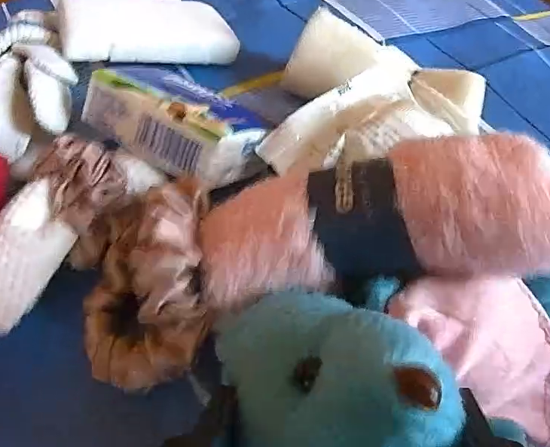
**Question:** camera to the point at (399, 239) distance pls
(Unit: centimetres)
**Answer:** 13.5 centimetres

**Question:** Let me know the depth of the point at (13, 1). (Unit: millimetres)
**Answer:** 305 millimetres

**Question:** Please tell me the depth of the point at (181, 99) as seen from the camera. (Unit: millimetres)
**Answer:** 185 millimetres

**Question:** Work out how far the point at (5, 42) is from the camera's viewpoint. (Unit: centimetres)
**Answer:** 19.4 centimetres

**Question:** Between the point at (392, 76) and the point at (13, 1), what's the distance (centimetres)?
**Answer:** 30.9 centimetres

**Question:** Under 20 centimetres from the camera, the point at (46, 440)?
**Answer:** Yep

